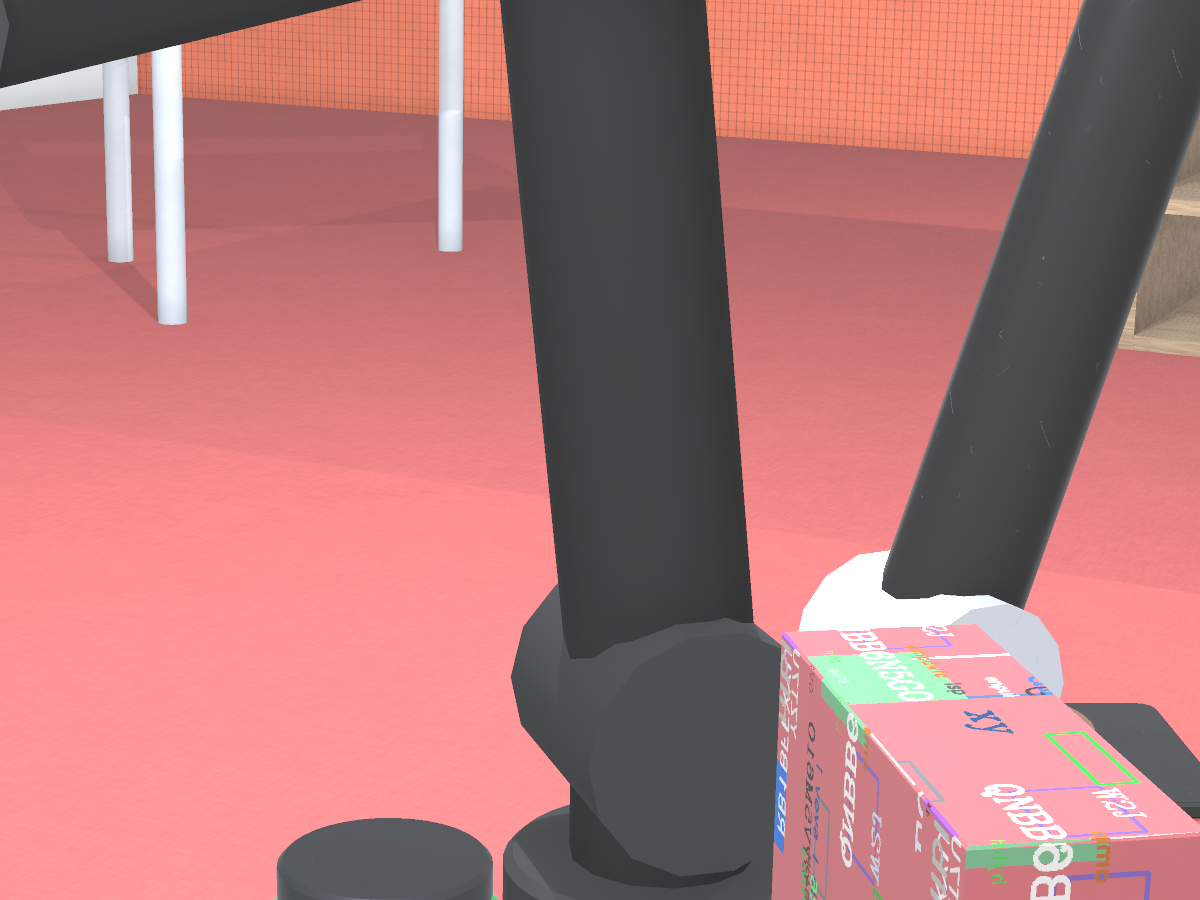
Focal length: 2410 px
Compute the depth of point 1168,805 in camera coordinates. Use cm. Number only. 57.8
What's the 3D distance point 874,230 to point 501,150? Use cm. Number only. 92.9
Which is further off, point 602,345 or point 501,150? point 501,150
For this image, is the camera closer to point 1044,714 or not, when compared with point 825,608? yep
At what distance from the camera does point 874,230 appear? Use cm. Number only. 303.0
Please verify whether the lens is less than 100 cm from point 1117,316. yep
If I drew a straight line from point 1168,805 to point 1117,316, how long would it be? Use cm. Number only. 26.1
